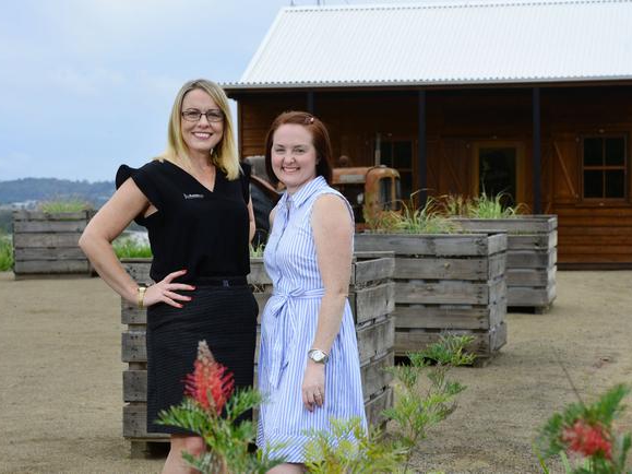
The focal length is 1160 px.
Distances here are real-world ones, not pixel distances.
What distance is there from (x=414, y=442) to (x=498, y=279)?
20.1 feet

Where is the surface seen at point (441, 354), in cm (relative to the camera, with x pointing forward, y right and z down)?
(335, 36, 34)

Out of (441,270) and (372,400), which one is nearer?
(372,400)

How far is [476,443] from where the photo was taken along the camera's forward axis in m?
5.94

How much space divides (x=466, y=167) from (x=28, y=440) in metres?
15.4

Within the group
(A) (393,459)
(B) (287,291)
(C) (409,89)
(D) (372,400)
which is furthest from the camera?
(C) (409,89)

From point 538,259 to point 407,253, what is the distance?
356 cm

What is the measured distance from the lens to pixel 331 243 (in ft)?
11.0

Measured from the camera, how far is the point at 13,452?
586cm

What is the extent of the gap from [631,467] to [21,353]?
6008 mm

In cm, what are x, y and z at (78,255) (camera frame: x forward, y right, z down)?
(1819, -371, 28)

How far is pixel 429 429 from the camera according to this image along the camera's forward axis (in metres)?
6.34

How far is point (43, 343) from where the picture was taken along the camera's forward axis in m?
10.5

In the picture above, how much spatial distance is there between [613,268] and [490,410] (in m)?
13.5

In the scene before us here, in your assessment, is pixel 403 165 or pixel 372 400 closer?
pixel 372 400

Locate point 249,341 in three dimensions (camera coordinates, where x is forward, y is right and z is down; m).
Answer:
(3.63, -0.21, 0.32)

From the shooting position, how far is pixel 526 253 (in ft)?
38.6

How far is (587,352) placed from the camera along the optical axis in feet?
30.7

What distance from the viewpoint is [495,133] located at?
68.0 ft

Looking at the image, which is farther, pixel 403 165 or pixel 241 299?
pixel 403 165

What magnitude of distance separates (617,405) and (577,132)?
63.2ft

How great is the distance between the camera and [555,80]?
18760 millimetres

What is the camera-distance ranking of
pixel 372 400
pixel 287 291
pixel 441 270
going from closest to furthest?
pixel 287 291
pixel 372 400
pixel 441 270
